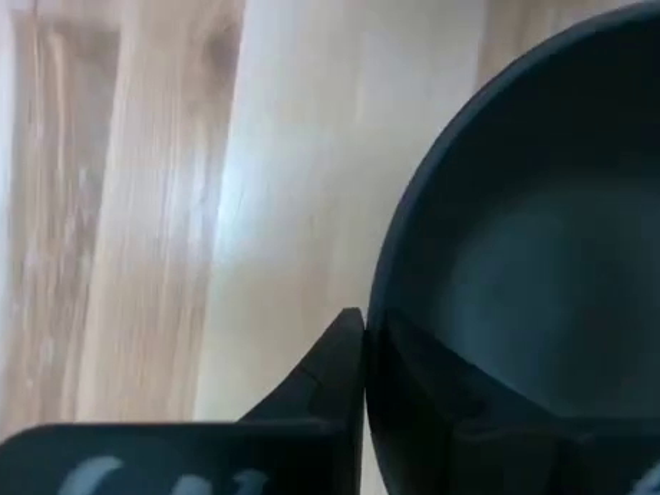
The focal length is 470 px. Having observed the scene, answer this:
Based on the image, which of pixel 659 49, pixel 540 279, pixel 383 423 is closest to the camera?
pixel 383 423

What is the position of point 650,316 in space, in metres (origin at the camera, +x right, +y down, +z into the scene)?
(0.095, 0.020, 0.138)

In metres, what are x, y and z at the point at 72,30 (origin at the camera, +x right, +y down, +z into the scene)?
(-0.093, -0.078, 0.165)

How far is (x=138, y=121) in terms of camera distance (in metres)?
0.167

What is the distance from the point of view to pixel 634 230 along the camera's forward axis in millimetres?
136

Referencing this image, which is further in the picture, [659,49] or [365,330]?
[659,49]

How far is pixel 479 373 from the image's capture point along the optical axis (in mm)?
72

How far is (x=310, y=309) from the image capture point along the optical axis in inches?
6.73

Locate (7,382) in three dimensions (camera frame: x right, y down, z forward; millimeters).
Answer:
(-120, 50, 169)

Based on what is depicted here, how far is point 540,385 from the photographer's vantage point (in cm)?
13.7

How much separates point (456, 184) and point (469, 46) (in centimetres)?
7.4

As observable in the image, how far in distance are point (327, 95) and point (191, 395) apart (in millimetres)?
121

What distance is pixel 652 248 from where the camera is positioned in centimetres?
13.6

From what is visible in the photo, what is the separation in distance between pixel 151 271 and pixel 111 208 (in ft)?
0.089

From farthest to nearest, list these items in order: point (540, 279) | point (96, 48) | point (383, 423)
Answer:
point (96, 48), point (540, 279), point (383, 423)

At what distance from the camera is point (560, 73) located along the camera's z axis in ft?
0.378

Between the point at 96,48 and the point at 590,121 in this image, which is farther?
the point at 96,48

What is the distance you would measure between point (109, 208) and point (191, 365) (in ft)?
0.212

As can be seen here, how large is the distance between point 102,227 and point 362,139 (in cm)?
10.0

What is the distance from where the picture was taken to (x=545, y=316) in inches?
5.39

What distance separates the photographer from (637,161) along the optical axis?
131 mm

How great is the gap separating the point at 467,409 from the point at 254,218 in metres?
0.122

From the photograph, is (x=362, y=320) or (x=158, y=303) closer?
(x=362, y=320)
